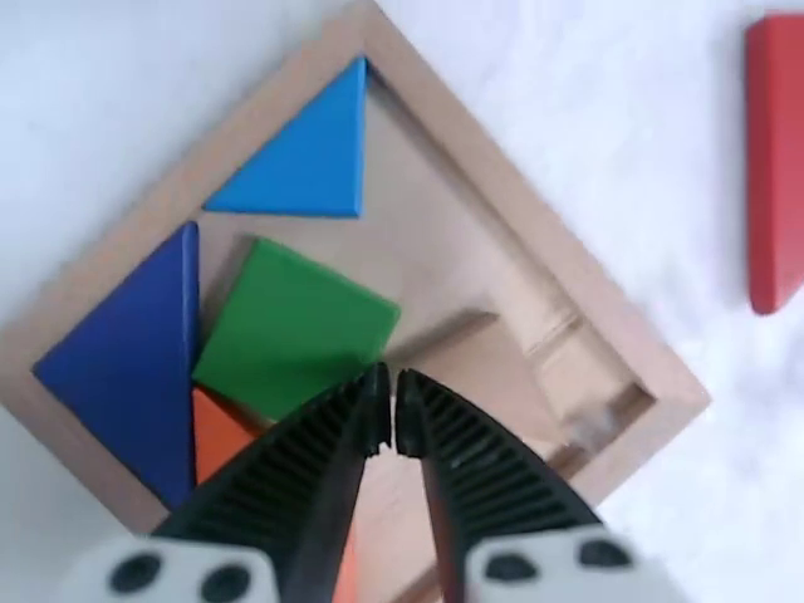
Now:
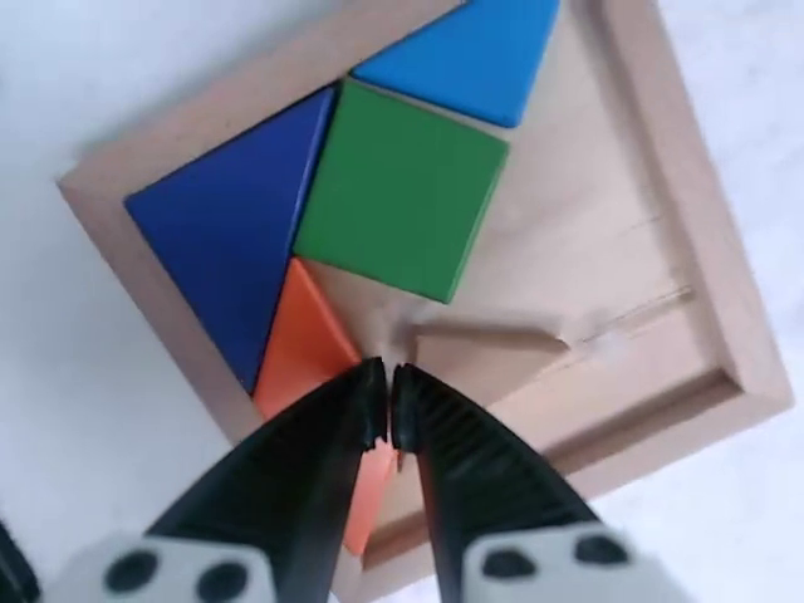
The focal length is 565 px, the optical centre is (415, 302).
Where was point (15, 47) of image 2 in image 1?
out of view
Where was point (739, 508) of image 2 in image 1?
[708, 517]
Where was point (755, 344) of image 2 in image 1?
[651, 352]
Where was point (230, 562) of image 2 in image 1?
on the gripper
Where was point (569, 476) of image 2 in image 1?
hidden
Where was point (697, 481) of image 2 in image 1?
[654, 501]
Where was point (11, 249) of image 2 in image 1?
out of view
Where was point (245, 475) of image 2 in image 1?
on the gripper
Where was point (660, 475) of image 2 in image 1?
[614, 504]
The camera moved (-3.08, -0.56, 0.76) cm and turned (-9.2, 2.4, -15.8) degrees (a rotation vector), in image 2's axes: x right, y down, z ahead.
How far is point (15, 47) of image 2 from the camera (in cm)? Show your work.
Match in image 1: out of view, so can't triangulate
Estimated depth ~ 11.2 cm
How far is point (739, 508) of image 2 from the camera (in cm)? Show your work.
Match in image 1: (708, 517)
Lens distortion: small
Corrected for the turn = (708, 517) rotated by (9.2, -2.4, 15.8) degrees = (612, 479)
Disparity in x = 612 - 739 = -127 px
Pixels from centre = 612 - 415 = 197 px
Depth = (focal length * move right - pixels from centre * move ahead) / disparity = (565 * (-3.08) - 197 * 0.76) / (-127) = (-1740.2 - 149.72) / (-127) = -1889.92 / (-127) = 14.9 cm
